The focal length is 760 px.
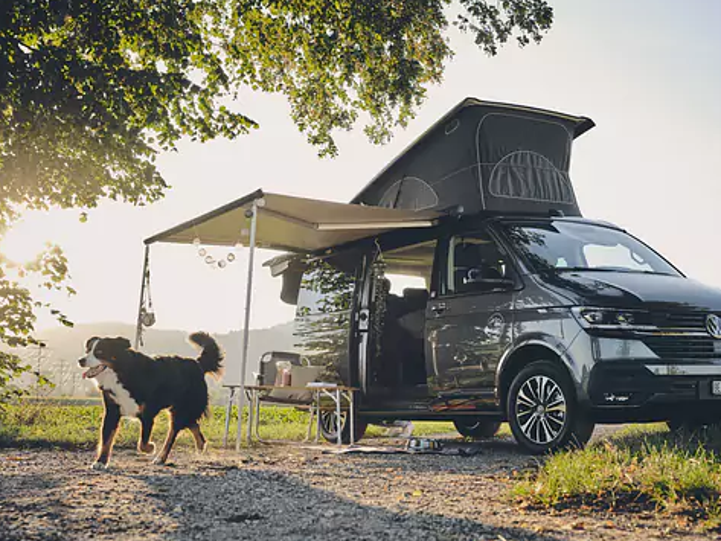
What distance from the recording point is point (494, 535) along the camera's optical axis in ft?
11.4

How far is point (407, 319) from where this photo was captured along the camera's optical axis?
28.2 ft

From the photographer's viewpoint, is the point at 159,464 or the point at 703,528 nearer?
the point at 703,528

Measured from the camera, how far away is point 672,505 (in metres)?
3.94

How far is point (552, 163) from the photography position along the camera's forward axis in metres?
8.50

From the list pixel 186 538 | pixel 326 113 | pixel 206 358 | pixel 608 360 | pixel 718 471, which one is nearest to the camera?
pixel 186 538

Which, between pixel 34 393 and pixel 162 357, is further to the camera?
pixel 34 393

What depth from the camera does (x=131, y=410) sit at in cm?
630

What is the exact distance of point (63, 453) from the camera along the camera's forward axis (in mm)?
7318

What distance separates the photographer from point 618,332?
19.6 ft

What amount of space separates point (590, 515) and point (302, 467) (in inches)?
120

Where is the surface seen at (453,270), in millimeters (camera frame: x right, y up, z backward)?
(941, 1, -7613)

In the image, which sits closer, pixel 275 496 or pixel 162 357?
pixel 275 496

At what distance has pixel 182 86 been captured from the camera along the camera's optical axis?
9.25 m

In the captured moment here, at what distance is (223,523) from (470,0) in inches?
354

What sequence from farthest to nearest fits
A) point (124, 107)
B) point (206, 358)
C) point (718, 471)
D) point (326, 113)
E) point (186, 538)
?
point (326, 113) → point (124, 107) → point (206, 358) → point (718, 471) → point (186, 538)

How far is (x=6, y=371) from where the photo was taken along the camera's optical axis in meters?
9.57

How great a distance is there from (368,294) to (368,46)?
4.08 meters

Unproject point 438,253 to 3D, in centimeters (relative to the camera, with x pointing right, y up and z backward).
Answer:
(81, 17, -781)

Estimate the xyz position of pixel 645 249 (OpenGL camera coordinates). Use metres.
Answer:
(2.93, 0.22, -7.68)

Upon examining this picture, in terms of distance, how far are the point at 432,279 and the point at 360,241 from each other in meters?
1.49

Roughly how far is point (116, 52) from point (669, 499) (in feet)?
27.8

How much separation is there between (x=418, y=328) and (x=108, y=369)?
3.59m
